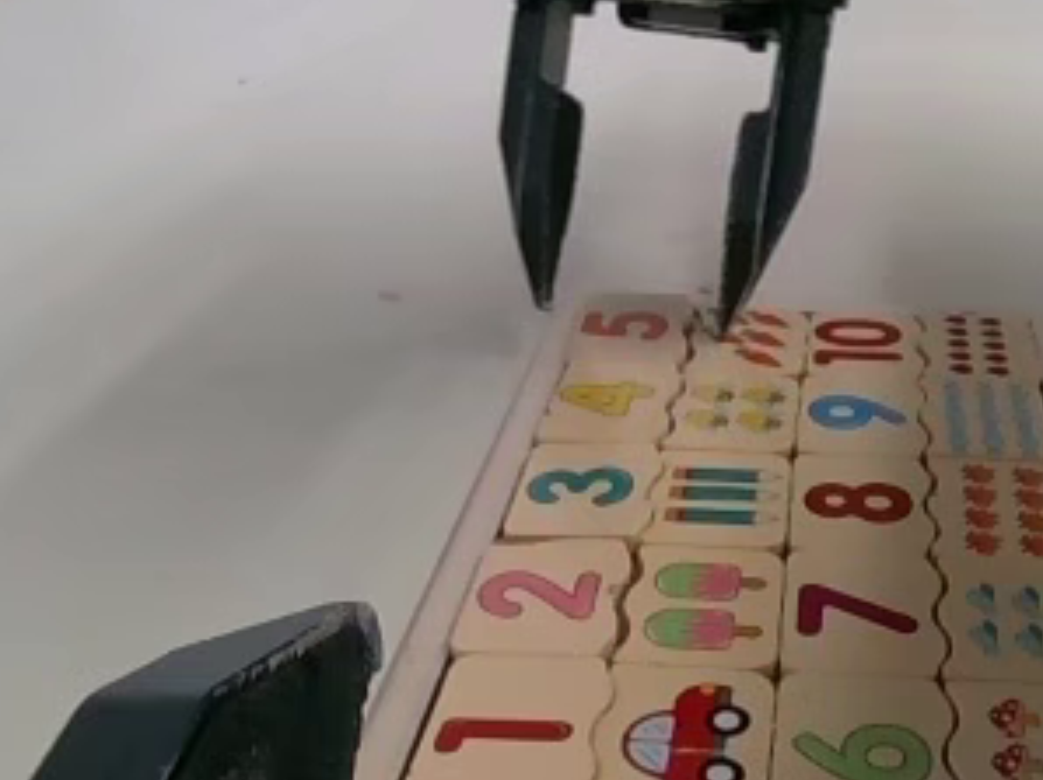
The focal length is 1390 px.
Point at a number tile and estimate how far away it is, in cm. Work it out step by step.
Pixel: (687, 736)
Edge pixels: (596, 746), (768, 755)
Size in the image = sqrt((768 - 596)^2 + (755 - 746)^2) = 172 px
True size ≈ 2.7 cm
Distance from the camera = focal length * true size / size in the image = 1390 * 2.7 / 172 = 21.8 cm
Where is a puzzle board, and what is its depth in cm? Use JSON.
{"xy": [778, 631], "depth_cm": 24.4}
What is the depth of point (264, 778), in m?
0.08
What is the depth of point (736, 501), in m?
0.28
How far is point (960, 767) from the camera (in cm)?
21.4
